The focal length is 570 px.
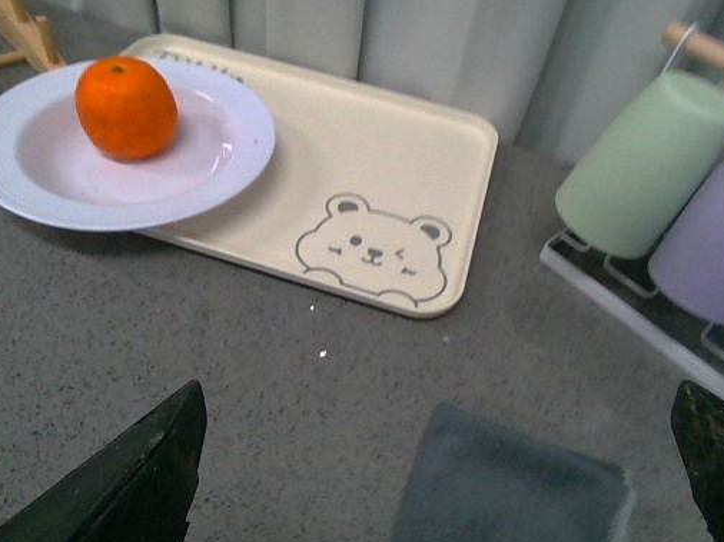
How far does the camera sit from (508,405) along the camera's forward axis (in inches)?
14.11

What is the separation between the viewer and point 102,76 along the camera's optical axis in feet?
1.393

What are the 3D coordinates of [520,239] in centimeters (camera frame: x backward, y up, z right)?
(-46.5, 2.6, 13.0)

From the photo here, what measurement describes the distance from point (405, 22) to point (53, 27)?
1.254 feet

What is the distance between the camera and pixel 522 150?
552 mm

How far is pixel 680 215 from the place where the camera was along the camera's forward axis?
35.4 centimetres

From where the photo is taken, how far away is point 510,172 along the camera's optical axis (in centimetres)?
52.6

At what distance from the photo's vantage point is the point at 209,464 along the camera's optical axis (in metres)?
0.314

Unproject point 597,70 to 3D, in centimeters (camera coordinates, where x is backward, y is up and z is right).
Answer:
(-51.2, 18.4, 21.6)

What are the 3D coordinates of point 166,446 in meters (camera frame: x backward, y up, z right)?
(-0.085, -0.026, -0.029)

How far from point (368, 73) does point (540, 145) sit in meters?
0.194

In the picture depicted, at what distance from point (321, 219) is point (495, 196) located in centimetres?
16.0

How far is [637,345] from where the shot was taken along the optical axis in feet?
1.322

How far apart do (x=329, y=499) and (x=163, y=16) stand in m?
0.533

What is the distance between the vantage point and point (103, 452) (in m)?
0.081

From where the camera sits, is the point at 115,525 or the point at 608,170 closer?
the point at 115,525

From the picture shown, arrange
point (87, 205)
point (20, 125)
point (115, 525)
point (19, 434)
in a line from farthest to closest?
point (20, 125) → point (87, 205) → point (19, 434) → point (115, 525)

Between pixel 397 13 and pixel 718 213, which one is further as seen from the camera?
pixel 397 13

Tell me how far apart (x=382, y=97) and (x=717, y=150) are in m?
0.327

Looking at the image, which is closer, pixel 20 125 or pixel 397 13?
pixel 20 125

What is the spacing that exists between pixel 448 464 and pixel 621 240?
189mm

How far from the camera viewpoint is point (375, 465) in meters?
0.323

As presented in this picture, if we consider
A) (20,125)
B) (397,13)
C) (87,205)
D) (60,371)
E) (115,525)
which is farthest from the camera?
(397,13)
